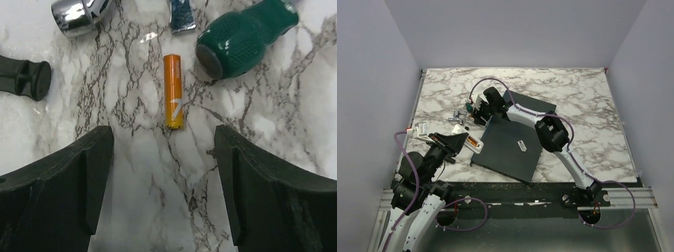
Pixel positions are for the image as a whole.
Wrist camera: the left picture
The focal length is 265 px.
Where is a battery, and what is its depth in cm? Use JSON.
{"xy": [173, 91], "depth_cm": 15.3}
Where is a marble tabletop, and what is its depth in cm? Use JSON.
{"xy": [333, 136], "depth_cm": 16.3}
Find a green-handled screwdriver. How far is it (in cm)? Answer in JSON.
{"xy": [246, 34], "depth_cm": 13.5}
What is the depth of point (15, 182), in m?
0.072
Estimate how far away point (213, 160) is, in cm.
15.7
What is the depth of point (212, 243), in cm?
15.2
